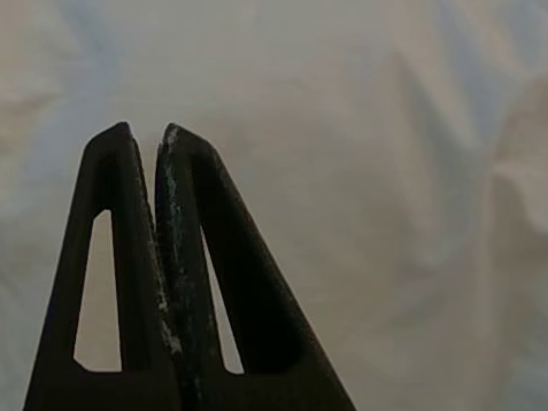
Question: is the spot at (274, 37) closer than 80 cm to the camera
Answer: yep

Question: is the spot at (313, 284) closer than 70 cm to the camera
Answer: yep

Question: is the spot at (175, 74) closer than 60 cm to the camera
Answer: yep

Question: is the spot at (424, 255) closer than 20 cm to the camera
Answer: nope

